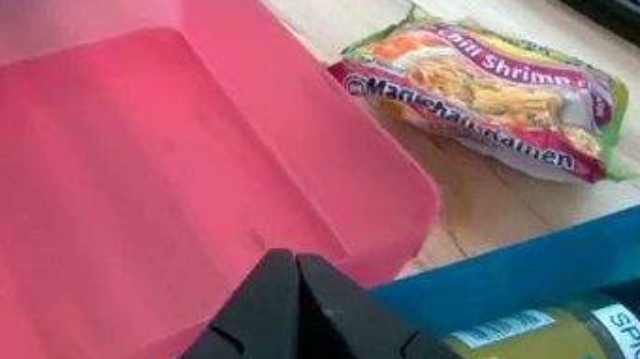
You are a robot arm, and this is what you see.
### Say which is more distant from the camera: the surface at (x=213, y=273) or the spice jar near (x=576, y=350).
surface at (x=213, y=273)

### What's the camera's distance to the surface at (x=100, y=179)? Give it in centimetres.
29.5

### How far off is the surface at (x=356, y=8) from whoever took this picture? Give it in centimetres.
42.9

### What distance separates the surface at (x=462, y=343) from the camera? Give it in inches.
8.2

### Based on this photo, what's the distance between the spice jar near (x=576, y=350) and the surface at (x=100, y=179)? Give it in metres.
0.217

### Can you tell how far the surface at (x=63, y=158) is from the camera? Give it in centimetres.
30.0

